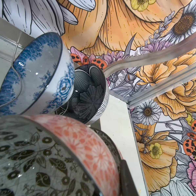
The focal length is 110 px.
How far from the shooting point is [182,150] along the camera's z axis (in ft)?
1.187

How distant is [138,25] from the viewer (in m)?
0.271

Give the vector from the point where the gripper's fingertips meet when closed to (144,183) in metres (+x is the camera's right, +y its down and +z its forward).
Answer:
(0.155, 0.235, 0.272)

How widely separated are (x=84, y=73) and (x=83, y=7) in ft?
0.416

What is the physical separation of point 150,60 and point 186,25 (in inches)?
8.40

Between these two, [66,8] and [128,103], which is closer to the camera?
[66,8]

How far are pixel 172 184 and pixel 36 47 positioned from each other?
555 millimetres

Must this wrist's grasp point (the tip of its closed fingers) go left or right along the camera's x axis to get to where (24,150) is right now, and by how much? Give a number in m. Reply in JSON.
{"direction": "left", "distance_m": 0.082}

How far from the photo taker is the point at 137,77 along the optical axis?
43.5 centimetres

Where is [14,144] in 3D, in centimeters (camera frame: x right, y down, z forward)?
(-7.1, 3.8, 10.6)

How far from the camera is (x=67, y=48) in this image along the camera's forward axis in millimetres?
317

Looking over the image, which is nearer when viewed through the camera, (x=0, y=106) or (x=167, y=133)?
(x=0, y=106)

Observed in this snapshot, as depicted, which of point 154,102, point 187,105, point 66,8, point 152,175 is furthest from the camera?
point 154,102

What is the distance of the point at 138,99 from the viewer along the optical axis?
54.0 centimetres

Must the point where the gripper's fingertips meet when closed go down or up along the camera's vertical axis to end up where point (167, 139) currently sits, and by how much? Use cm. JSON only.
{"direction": "down", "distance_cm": 10.5}

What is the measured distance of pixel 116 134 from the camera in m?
0.359

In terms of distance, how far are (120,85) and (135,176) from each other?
1.070 feet

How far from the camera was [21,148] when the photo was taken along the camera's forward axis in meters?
0.111

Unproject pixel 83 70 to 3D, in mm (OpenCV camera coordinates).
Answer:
(-27, -51, 231)

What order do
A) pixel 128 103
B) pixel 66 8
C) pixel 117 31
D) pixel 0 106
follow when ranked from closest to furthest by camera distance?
1. pixel 0 106
2. pixel 66 8
3. pixel 117 31
4. pixel 128 103

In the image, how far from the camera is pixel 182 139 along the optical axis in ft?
1.217

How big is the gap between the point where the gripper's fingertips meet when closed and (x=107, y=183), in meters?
0.032

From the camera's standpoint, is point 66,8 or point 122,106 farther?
point 122,106

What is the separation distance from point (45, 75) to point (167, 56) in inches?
8.10

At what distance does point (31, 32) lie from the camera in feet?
0.934

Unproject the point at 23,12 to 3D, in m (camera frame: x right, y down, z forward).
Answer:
(-0.141, -0.157, 0.249)

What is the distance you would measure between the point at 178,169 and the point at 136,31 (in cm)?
46.4
